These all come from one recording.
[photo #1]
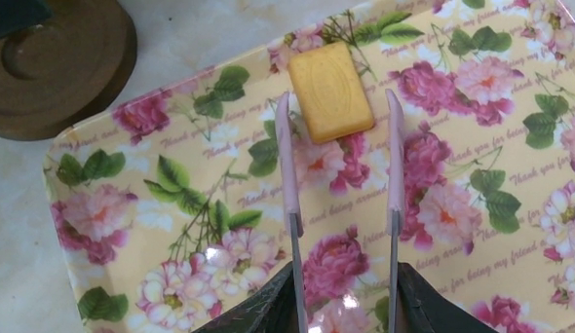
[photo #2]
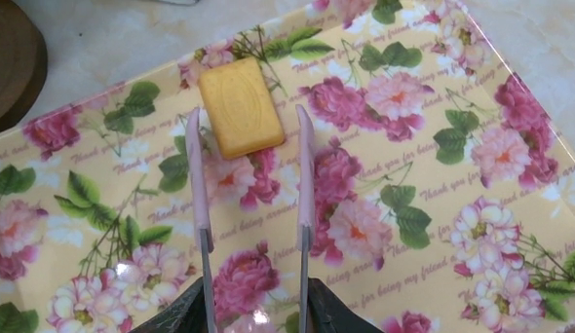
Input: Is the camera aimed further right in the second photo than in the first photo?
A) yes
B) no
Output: A
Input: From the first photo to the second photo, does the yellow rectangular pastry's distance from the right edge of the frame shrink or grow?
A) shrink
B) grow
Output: B
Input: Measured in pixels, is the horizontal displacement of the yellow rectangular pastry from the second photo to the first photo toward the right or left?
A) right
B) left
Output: A
